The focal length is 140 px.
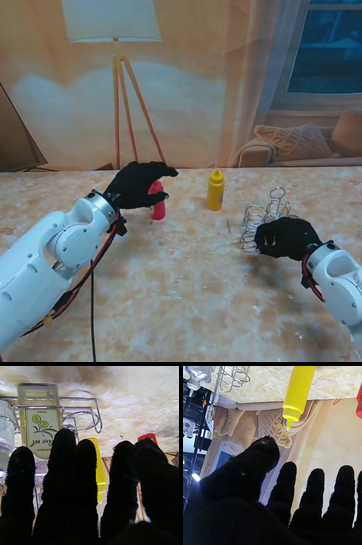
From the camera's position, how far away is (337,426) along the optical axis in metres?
0.39

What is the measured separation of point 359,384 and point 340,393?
7.5 cm

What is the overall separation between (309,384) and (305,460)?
9.19 inches

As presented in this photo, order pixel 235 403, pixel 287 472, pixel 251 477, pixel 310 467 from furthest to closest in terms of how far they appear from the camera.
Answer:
pixel 235 403, pixel 310 467, pixel 287 472, pixel 251 477

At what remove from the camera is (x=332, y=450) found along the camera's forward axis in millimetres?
383

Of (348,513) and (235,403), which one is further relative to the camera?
(235,403)

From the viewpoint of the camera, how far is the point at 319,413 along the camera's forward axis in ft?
1.46

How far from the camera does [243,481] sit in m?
0.07

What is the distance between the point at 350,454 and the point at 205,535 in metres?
0.38

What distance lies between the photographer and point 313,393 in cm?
42.6

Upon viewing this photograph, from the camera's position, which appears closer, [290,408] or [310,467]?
[290,408]

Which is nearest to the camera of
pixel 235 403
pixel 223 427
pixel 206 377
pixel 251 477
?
pixel 251 477

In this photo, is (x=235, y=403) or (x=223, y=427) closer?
(x=235, y=403)

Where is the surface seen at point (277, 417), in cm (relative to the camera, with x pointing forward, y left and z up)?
(59.3, -2.6, 16.1)

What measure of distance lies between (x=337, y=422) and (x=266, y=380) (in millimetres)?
265

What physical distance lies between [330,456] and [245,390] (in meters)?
0.47

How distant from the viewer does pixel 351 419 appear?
36.6cm

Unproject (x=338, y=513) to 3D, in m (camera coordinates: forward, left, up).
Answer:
(0.091, -0.047, -0.042)

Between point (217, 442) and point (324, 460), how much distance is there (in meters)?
0.82

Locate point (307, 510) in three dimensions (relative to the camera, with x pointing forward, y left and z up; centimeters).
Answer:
(10.5, -2.8, -4.4)

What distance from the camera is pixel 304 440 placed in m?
0.46

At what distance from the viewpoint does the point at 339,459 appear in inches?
14.29

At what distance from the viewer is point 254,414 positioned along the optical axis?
2.410 feet
